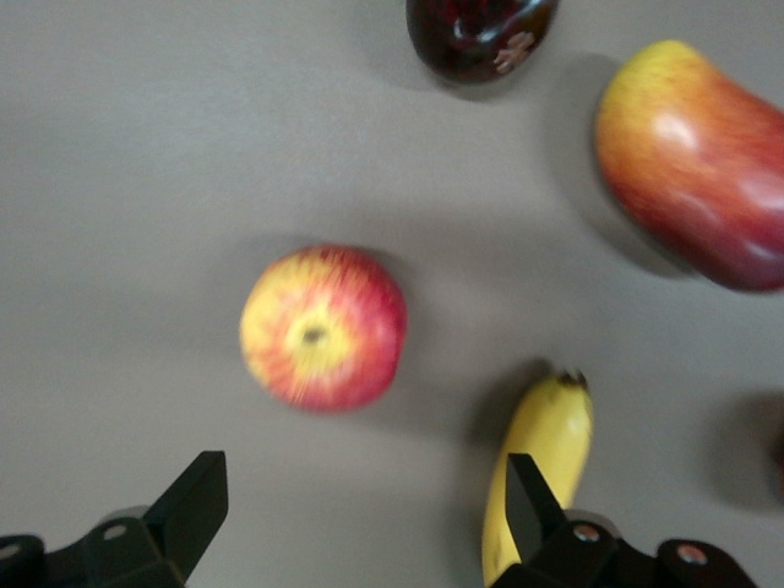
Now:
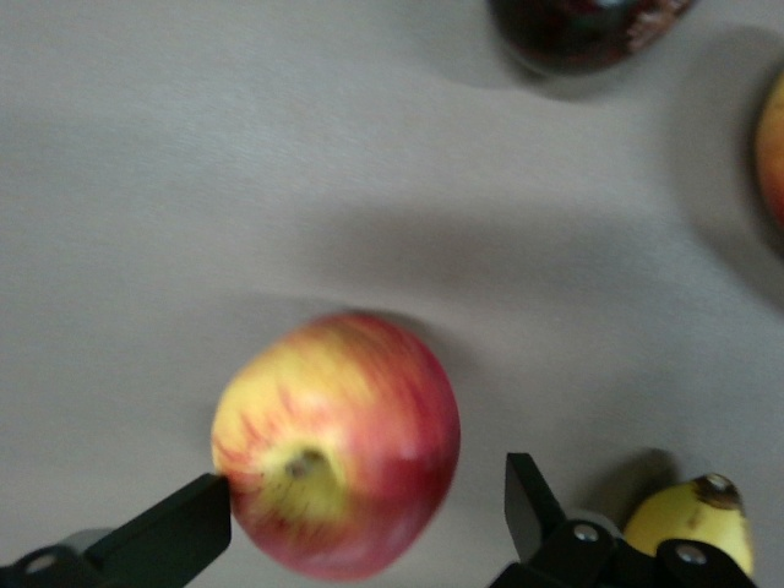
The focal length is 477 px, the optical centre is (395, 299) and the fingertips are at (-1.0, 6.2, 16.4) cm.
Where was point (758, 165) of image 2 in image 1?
[596, 151]
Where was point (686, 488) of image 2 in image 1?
[553, 378]
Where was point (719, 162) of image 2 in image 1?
[579, 147]
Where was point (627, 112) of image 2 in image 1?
[515, 110]
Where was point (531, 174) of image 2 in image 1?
[447, 153]
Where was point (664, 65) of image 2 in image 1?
[539, 78]
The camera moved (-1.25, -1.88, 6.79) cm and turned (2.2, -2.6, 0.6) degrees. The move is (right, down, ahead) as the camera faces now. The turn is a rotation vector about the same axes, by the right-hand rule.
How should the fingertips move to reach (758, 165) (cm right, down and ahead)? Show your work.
Match in image 1: (596, 151)
Lens distortion: small
Without the rotation = (596, 151) rotated by (-2.2, 2.6, -0.6) degrees = (618, 166)
Disparity in x = 618 − 758 = -140 px
Pixels from centre = 618 − 395 = 223 px
Depth = (focal length × move right − pixels from centre × move ahead) ÷ disparity = (477 × (-1.25) − 223 × 6.79) ÷ (-140) = (-596.25 − 1514.17) ÷ (-140) = -2110.42 ÷ (-140) = 15.1 cm
Right of the camera = (x − centre x) × depth ÷ focal length = (758 − 395) × 15.1 ÷ 477 = 11.5 cm
Down from the camera = (y − centre y) × depth ÷ focal length = (165 − 299) × 15.1 ÷ 477 = -4.2 cm
From the fingertips = (right, down, depth) − fingertips = (11.5, -4.2, 15.1) − (-1.0, 6.2, 16.4) = (12.5, -10.4, -1.3) cm
Is that point where the fingertips would close? no
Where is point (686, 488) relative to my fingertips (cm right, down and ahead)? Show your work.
Match in image 1: (553, 378)
Lens distortion: small
Without the rotation = (553, 378) rotated by (-2.2, 2.6, -0.6) degrees = (580, 397)
Disparity in x = 580 − 686 = -106 px
Pixels from centre = 580 − 395 = 185 px
Depth = (focal length × move right − pixels from centre × move ahead) ÷ disparity = (477 × (-1.25) − 185 × 6.79) ÷ (-106) = (-596.25 − 1256.15) ÷ (-106) = -1852.4 ÷ (-106) = 17.5 cm
Right of the camera = (x − centre x) × depth ÷ focal length = (686 − 395) × 17.5 ÷ 477 = 10.7 cm
Down from the camera = (y − centre y) × depth ÷ focal length = (488 − 299) × 17.5 ÷ 477 = 6.9 cm
From the fingertips = (right, down, depth) − fingertips = (10.7, 6.9, 17.5) − (-1.0, 6.2, 16.4) = (11.7, 0.7, 1.1) cm
Is that point where the fingertips would close? no
